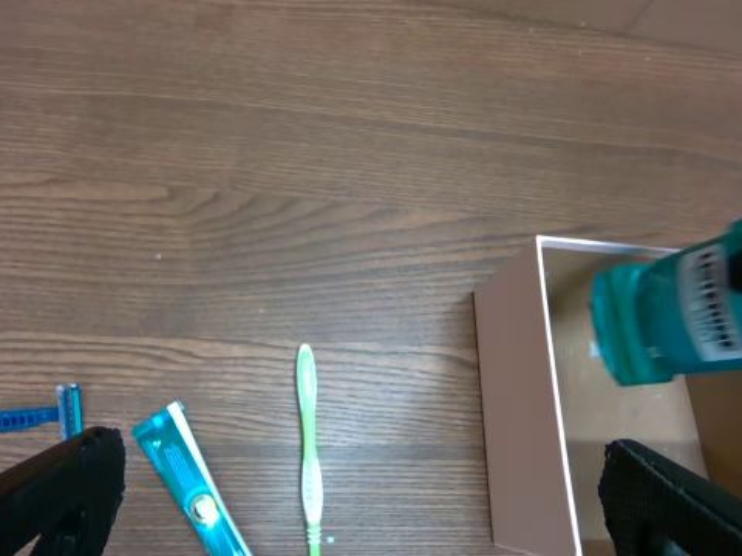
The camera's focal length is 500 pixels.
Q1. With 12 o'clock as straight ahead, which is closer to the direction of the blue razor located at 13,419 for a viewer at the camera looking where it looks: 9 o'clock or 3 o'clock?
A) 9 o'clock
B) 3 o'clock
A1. A

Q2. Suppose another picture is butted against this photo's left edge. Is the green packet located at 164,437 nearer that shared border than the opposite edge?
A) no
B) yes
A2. B

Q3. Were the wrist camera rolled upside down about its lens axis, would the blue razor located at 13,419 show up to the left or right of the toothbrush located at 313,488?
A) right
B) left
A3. A

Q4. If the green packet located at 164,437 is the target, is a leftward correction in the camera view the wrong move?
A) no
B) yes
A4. A

